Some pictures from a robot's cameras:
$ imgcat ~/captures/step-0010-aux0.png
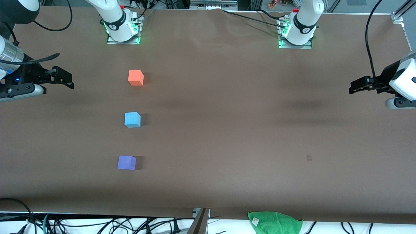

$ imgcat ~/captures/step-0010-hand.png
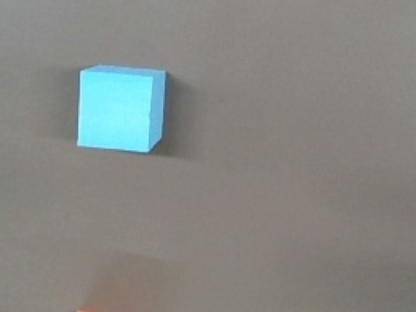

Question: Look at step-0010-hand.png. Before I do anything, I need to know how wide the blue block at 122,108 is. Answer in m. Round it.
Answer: 0.07m.

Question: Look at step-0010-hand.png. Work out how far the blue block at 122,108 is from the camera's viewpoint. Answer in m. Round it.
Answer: 0.49m.

